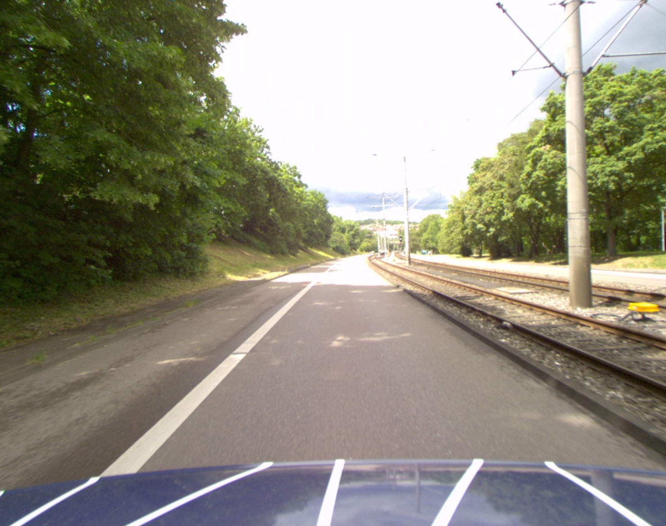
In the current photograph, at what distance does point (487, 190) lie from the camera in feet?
149

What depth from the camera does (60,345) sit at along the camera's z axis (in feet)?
25.5

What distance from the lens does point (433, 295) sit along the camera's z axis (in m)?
14.4

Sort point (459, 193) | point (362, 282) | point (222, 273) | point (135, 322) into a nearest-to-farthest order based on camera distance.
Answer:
point (135, 322) → point (362, 282) → point (222, 273) → point (459, 193)

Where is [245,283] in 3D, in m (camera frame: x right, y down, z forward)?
(-4.73, 1.08, 22.37)

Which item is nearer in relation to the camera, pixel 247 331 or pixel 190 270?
pixel 247 331

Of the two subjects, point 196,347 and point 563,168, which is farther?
point 563,168

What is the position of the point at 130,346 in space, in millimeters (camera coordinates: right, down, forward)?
(-3920, 1604, 8036)

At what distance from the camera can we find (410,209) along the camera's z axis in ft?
129

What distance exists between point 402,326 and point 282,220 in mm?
50629

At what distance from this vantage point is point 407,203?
39.1 m

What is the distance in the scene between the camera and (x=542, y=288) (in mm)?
13926

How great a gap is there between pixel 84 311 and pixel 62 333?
2427mm

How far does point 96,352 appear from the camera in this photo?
7.29 m

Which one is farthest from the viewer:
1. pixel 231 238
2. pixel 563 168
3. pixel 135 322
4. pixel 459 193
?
pixel 459 193

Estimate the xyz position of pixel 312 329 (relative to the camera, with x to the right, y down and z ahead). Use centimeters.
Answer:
(-45, 146, 909)

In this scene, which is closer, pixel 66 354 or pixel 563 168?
pixel 66 354

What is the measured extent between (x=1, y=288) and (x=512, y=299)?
1336 cm

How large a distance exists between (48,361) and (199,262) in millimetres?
15924

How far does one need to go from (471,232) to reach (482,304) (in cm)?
3957

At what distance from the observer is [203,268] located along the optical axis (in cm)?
2140

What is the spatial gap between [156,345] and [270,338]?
219 cm

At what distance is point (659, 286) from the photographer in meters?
14.3
